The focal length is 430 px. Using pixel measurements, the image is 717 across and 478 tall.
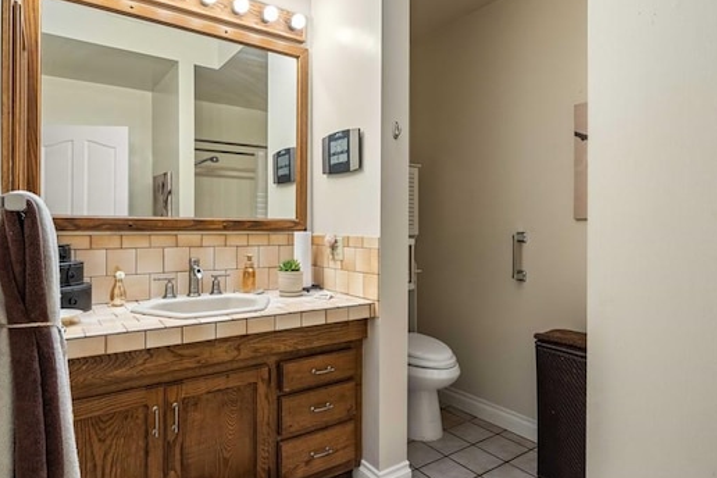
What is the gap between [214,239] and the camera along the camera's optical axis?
2.08 metres

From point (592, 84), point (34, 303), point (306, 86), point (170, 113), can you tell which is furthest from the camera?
point (306, 86)

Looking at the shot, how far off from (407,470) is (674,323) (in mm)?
1306

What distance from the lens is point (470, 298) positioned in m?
2.84

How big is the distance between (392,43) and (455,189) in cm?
127

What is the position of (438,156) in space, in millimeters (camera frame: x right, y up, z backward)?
(554, 580, -3066)

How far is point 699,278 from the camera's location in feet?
3.55

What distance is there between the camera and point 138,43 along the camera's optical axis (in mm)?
1861

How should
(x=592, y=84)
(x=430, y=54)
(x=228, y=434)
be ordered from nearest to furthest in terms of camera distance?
1. (x=592, y=84)
2. (x=228, y=434)
3. (x=430, y=54)

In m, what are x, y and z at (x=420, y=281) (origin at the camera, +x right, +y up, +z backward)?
(0.45, -0.31, -3.21)

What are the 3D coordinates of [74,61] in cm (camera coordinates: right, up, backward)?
(-117, 73, -171)

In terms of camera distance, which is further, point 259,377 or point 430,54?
point 430,54

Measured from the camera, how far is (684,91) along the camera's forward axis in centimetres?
111

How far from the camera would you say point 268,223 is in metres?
2.19

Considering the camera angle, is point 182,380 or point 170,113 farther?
point 170,113

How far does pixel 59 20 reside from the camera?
5.51 feet

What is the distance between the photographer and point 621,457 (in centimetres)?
125

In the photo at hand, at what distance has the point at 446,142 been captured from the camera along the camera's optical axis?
3001 millimetres

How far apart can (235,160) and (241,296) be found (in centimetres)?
68

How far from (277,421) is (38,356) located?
4.11 ft

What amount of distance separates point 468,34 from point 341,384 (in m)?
2.33

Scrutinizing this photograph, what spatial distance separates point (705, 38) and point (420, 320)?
2.42m

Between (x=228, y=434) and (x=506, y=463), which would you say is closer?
(x=228, y=434)
